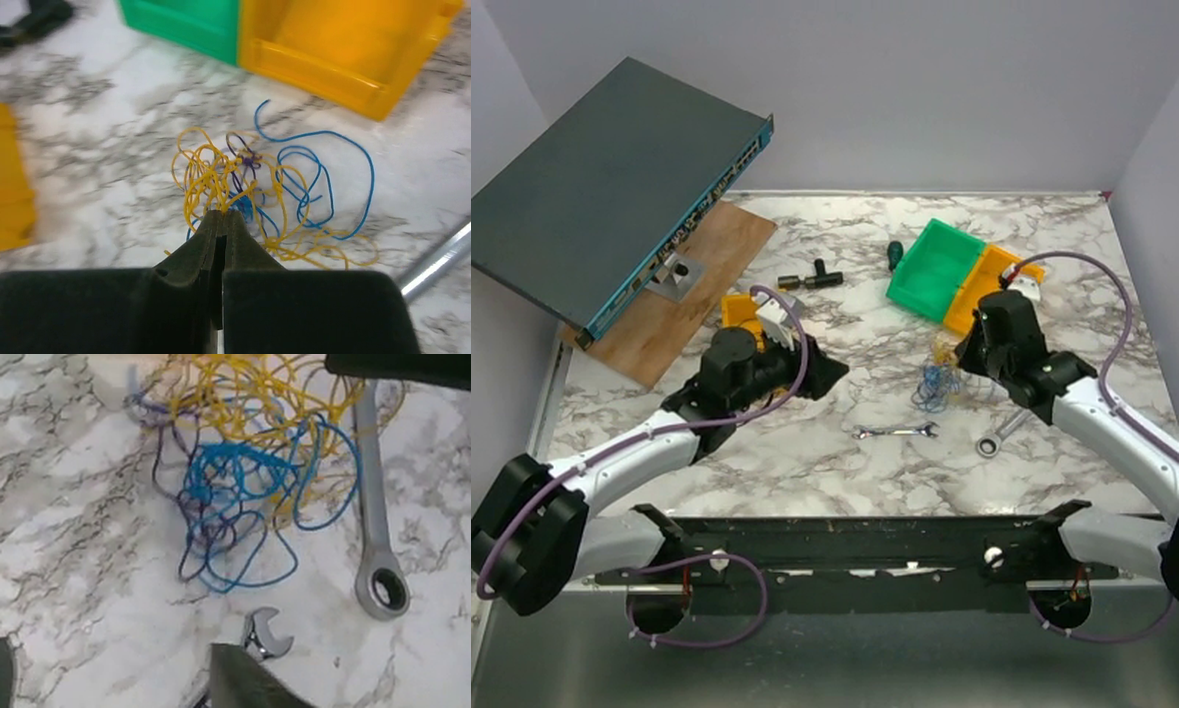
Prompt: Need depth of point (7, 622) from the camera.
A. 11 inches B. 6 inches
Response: A. 11 inches

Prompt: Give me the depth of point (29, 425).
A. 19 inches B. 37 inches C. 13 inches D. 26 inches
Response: C. 13 inches

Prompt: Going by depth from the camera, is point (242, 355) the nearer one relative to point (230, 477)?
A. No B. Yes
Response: A. No

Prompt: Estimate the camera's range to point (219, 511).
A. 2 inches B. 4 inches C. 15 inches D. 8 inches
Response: C. 15 inches

